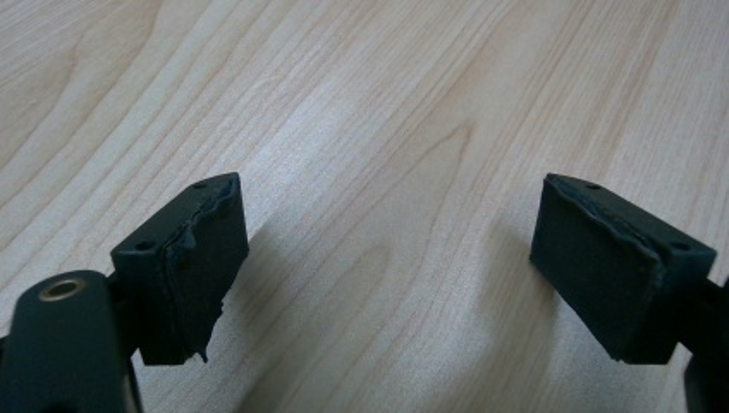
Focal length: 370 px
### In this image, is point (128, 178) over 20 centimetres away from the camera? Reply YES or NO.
NO

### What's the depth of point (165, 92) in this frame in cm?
12.3 centimetres

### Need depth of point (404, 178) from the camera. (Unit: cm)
11.0 centimetres

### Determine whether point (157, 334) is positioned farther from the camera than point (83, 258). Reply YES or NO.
NO

